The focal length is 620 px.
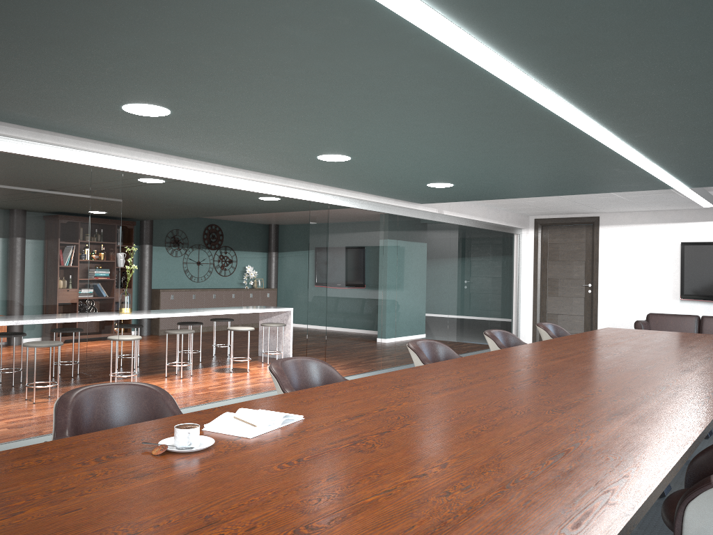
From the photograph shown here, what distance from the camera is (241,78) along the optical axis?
2.73 metres

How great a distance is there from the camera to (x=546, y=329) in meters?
5.50

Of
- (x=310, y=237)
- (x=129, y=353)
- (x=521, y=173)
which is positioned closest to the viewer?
(x=521, y=173)

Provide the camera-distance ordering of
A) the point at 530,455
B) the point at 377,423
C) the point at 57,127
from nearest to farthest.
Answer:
1. the point at 530,455
2. the point at 377,423
3. the point at 57,127

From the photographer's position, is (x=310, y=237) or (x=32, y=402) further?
(x=310, y=237)

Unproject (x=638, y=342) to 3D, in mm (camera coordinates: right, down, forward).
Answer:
(2119, 563, 4646)

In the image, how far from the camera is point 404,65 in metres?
2.52

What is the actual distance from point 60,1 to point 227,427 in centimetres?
145

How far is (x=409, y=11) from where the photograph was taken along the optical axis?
197cm

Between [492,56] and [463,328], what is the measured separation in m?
6.54

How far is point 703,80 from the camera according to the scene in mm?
2629

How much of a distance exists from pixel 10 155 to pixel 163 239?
25.9ft

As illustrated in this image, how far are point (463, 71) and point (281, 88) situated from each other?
84 centimetres

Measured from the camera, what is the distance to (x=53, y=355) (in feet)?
13.2

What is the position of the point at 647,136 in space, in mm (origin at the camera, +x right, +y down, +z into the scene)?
(1732, -780, 3670)

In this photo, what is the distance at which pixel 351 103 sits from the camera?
10.2 feet

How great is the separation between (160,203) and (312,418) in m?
6.53

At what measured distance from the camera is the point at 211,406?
5.05m

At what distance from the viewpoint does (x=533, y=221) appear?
402 inches

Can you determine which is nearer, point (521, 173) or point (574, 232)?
point (521, 173)

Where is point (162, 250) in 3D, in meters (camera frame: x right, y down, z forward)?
(-3.62, -0.32, 11.53)

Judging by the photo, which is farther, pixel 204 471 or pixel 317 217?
pixel 317 217

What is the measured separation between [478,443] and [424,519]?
1.94ft
